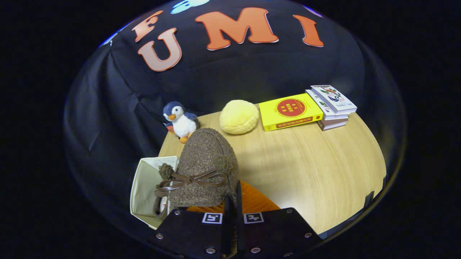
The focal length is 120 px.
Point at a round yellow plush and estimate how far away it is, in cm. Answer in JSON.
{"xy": [239, 117], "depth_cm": 44.9}
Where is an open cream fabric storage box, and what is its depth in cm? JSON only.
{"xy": [144, 187], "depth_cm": 27.9}
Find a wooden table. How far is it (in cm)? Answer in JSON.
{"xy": [316, 162], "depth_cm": 33.2}
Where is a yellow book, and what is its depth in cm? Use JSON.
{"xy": [290, 112], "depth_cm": 46.3}
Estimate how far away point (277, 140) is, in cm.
44.7
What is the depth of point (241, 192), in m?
0.11
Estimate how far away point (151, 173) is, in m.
0.34
